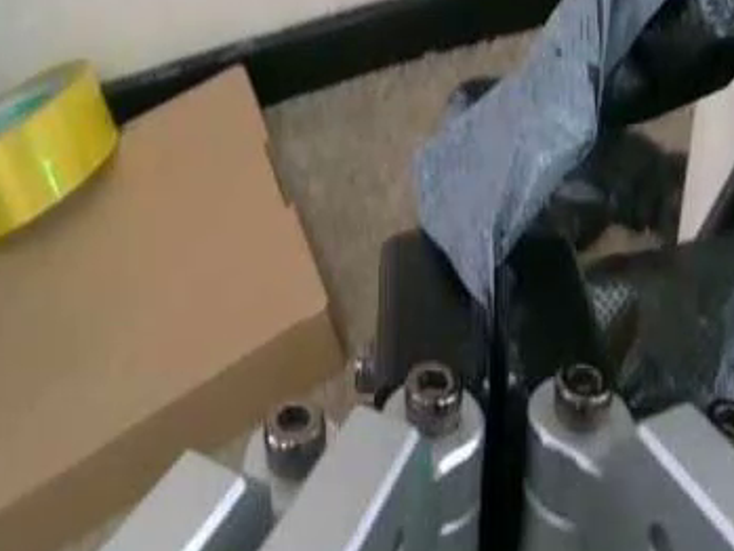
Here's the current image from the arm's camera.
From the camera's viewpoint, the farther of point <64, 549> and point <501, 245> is point <64, 549>.
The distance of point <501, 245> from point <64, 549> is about 16.0in.
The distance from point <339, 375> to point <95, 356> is 5.8in.
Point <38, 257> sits 18.2in from the camera.
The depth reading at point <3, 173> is 17.3in.
